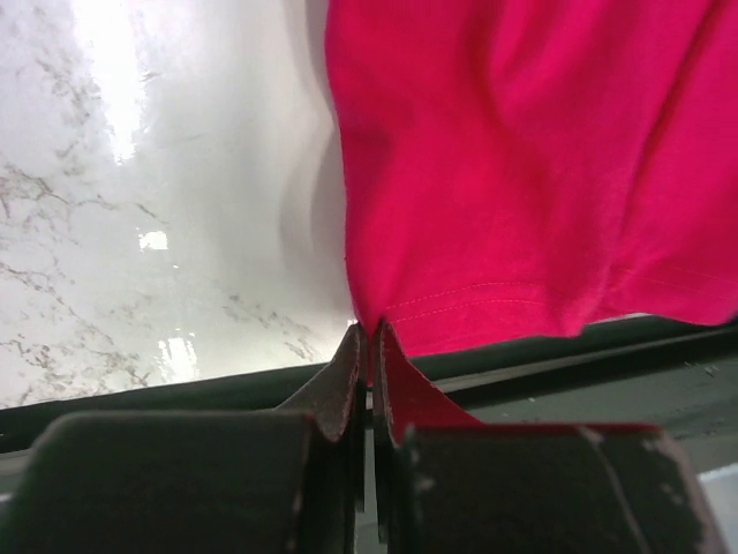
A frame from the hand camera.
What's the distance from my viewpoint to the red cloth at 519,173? 14.5 centimeters
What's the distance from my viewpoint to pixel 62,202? 11.6 centimeters
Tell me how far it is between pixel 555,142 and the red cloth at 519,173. 1.4 centimeters
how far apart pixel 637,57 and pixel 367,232 9.6 centimeters
